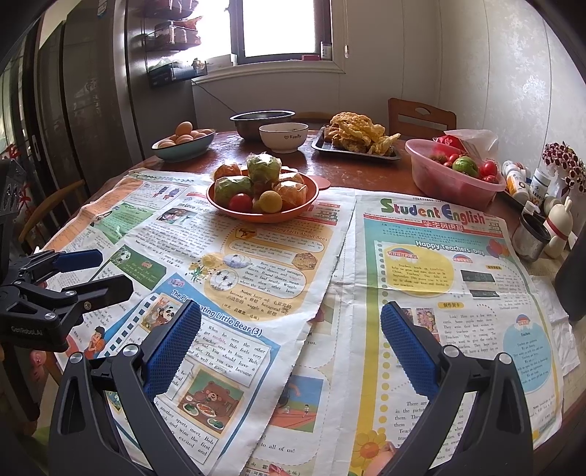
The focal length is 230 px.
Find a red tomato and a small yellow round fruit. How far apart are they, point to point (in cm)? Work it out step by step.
Red tomato: at (241, 202), depth ≈ 26.1 cm
Small yellow round fruit: at (269, 202), depth ≈ 24.1 cm
Offset across the image ≈ 3.6 cm
Depth offset = 26.1 - 24.1 = 2.0 cm
Straight-line distance = √(offset across the image² + depth offset²) = √(3.6² + 2.0²) = 4.1 cm
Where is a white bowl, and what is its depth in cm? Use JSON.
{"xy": [284, 137], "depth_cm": 44.4}
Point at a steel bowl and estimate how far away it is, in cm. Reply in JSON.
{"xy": [247, 123], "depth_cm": 52.7}
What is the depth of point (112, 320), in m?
0.161
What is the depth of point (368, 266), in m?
0.215
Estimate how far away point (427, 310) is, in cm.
17.0
